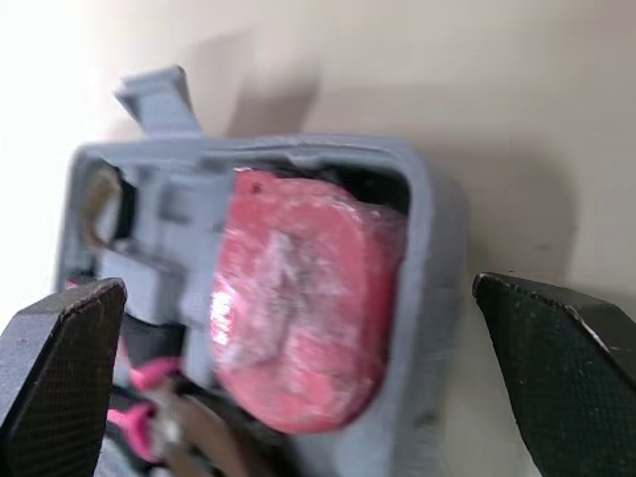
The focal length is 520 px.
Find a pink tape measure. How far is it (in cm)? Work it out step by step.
Position in the image: (295, 319)
Edge pixels: (281, 431), (323, 181)
Size in pixels = sqrt((323 - 281)^2 + (431 - 181)^2) = 254 px
Real size ≈ 5.6 cm
Distance = focal length * real size / size in pixels = 520 * 5.6 / 254 = 11.5 cm
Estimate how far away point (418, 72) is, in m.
0.111
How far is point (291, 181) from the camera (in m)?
0.115
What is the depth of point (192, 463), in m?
0.151
